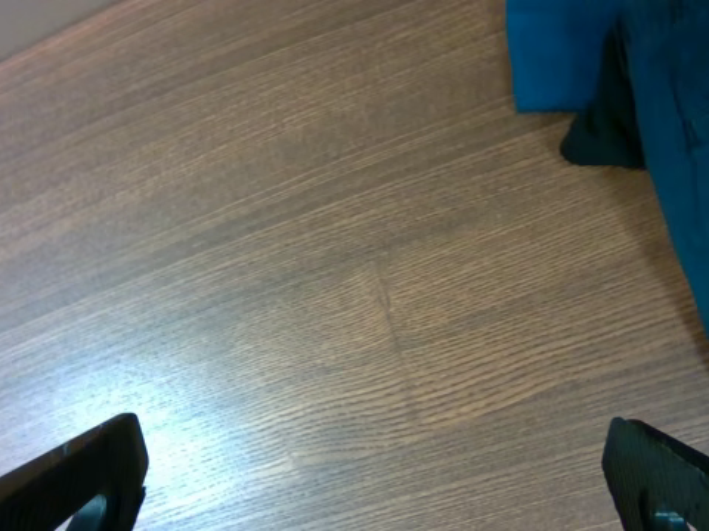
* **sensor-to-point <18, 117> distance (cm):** 38.9
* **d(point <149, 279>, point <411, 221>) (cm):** 17.5
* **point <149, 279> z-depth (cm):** 32.1
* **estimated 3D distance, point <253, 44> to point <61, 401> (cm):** 27.2
